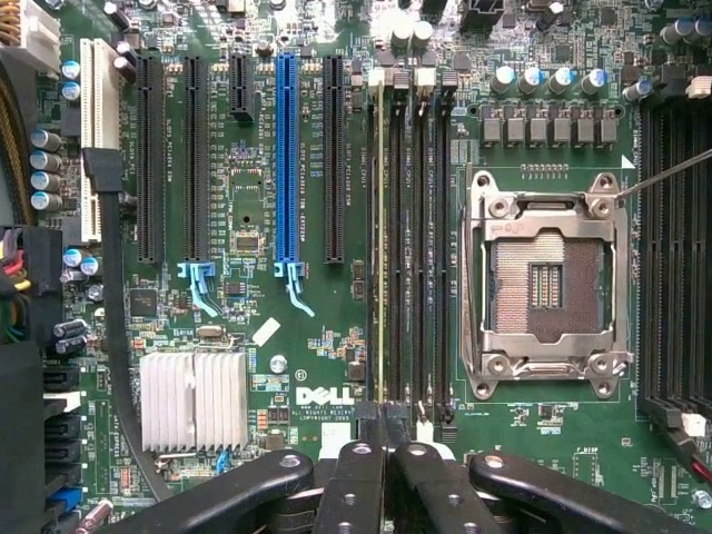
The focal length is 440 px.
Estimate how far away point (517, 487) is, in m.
0.090
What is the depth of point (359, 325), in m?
0.198
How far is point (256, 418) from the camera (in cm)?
19.9
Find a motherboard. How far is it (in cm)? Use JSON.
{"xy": [461, 306], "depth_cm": 19.7}
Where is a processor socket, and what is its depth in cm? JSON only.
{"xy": [545, 258], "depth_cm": 19.5}
